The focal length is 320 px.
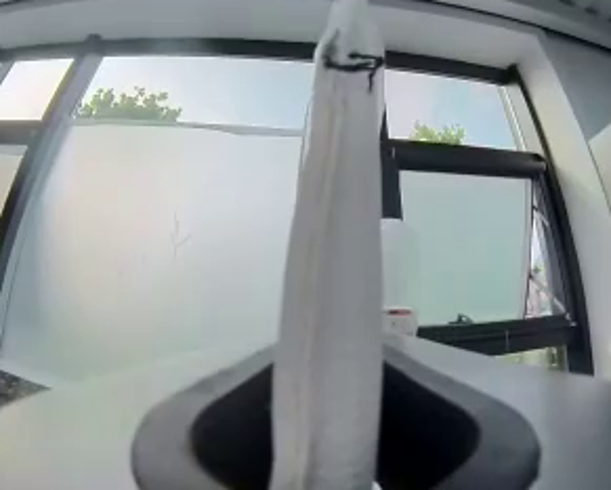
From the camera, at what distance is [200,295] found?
3.959 ft

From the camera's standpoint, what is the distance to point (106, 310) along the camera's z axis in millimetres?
1181

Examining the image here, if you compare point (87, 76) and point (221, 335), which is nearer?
point (221, 335)

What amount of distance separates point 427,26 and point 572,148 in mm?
948

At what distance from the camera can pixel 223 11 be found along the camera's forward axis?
4.254 ft

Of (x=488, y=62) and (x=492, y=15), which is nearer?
(x=492, y=15)

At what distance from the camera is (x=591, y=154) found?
1032mm

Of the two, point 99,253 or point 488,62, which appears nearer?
point 99,253

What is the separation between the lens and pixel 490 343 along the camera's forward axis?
1110 millimetres

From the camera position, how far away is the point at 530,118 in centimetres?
136.4

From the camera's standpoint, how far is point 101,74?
1.48m

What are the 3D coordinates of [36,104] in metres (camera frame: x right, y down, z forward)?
(-1.656, -0.755, 1.456)

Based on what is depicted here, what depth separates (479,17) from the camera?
4.022ft

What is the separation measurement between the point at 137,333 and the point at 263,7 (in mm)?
1578

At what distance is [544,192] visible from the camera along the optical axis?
50.64 inches

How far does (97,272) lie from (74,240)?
19.7 centimetres

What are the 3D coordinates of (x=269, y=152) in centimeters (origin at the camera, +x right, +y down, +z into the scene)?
(-16.3, -40.8, 135.9)

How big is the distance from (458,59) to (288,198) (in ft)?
4.27

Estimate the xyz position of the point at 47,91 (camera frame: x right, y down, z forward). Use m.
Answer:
(-1.615, -0.846, 1.475)

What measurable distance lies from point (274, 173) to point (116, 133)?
2.765ft

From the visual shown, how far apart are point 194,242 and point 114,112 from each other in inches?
34.55
